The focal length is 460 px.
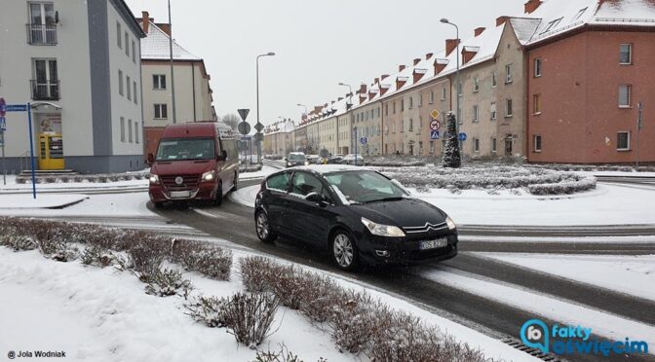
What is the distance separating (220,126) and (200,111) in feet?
127

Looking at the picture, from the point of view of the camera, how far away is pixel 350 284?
5.47 m

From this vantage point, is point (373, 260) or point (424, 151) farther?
point (424, 151)

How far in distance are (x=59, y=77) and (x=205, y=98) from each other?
125 feet

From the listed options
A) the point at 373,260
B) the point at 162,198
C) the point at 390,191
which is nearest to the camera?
the point at 373,260

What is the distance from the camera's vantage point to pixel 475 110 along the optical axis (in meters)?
43.8

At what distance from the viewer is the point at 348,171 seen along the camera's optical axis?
307 inches

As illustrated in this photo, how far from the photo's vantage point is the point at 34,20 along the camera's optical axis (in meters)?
26.2

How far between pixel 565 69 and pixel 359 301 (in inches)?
1326

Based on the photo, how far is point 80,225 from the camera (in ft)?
24.7

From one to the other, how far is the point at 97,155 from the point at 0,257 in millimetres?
22826

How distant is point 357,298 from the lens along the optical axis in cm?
412

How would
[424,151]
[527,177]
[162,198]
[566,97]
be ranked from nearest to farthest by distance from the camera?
[162,198]
[527,177]
[566,97]
[424,151]

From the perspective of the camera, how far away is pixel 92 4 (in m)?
26.6

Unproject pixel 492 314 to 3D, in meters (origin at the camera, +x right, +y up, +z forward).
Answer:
(1.74, -1.41, 4.84)

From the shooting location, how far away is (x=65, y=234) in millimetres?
6641

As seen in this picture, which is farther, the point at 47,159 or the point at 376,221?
the point at 47,159

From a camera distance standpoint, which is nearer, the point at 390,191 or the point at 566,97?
the point at 390,191

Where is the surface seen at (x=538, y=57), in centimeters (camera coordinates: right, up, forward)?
(1607, 939, 3503)

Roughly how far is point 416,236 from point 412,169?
57.4 feet

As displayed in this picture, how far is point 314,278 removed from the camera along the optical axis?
4.65m

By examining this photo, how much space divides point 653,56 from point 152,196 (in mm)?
34206

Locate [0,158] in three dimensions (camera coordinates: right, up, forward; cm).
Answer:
(-1851, 130, 2605)
